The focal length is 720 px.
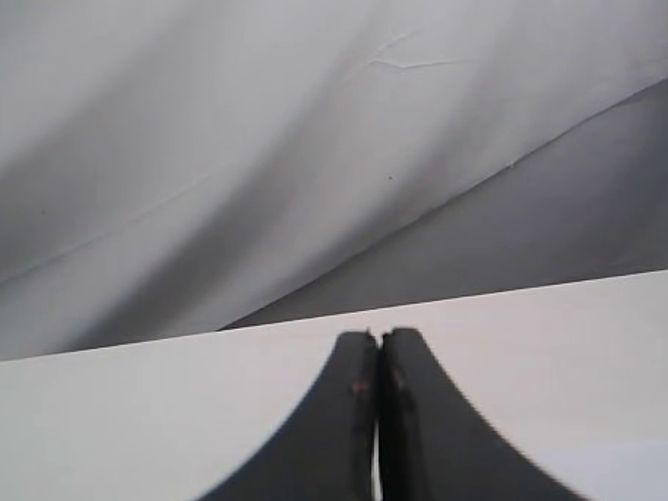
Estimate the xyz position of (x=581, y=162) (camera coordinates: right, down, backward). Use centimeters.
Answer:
(35.2, -12.5, -100.7)

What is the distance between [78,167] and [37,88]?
95mm

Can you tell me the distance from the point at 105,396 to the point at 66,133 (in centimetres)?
33.1

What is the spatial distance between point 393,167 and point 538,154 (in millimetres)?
224

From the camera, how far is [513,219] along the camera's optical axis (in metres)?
1.017

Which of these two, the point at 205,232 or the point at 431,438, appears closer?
the point at 431,438

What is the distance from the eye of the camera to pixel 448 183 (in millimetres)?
971

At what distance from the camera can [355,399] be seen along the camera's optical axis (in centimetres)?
9.2

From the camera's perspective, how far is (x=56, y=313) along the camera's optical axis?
0.901 m

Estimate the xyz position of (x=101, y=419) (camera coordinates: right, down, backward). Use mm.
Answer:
(-189, 138, -611)

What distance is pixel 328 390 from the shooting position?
3.76 inches

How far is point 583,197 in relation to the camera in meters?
1.027

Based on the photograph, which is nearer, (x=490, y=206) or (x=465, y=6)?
(x=465, y=6)

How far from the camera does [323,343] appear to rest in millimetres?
690

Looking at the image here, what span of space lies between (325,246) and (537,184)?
0.320 m

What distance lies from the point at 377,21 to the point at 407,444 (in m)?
0.819

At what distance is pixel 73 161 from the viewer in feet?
2.751

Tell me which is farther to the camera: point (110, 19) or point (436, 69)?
point (436, 69)

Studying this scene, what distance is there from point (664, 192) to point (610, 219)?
9.0 cm

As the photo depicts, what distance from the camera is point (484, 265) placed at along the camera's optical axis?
1031 millimetres

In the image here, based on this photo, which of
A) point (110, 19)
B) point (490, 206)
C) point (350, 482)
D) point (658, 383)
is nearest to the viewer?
point (350, 482)

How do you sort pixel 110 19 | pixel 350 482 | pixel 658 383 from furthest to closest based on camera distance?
pixel 110 19
pixel 658 383
pixel 350 482

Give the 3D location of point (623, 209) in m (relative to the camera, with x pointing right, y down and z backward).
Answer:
(0.427, -0.060, -1.044)
